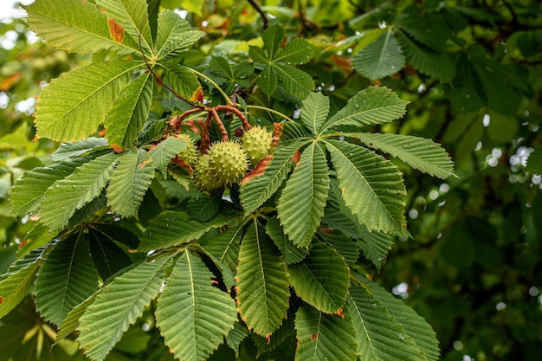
Operator: width of the spiky green seed pod at [229, 161]? I need it in mm. Roughly is fine.
Robot: 44 millimetres
Operator: Need to know how long the leaf at [261, 282] is before moving on. I need it in mm. Roughly is fine.
Robot: 126 millimetres
Operator: I'm about to grab the leaf at [261, 282]. How wide is it? I need it in mm. Roughly is fine.
Robot: 55 millimetres
